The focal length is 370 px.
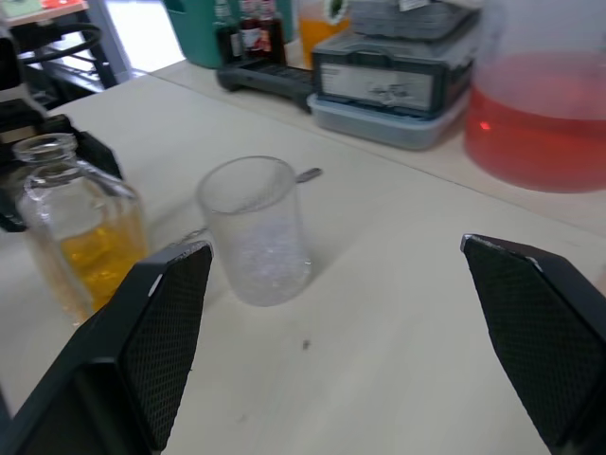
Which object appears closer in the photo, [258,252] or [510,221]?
[258,252]

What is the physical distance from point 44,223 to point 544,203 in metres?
0.38

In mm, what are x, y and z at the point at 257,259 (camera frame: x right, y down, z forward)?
(-32, 25, 256)

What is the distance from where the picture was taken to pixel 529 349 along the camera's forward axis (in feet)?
0.24

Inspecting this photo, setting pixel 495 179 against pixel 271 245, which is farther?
pixel 495 179

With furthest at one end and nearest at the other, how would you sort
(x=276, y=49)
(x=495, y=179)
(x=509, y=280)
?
(x=276, y=49)
(x=495, y=179)
(x=509, y=280)

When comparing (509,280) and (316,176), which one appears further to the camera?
(316,176)

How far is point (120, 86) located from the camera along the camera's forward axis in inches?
27.42

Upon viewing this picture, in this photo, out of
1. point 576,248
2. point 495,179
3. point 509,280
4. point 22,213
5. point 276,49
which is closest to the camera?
point 509,280

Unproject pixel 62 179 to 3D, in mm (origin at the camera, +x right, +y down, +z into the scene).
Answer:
(-130, -23, 198)

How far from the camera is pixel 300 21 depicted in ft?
1.98

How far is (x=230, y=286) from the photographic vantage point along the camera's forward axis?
30.1 cm

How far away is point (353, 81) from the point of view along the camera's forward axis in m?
0.44

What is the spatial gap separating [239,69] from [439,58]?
1.061 ft

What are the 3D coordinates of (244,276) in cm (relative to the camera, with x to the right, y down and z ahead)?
(-4.3, 3.9, 27.1)

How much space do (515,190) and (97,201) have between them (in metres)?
0.35

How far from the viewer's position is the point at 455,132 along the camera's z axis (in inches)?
17.27

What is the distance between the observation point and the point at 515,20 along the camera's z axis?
295 mm

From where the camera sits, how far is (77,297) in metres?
0.22

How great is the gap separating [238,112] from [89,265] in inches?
15.47

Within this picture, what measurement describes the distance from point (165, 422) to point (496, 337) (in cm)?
7.5

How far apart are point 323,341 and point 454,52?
1.072 feet

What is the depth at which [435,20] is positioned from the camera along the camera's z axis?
1.321 feet
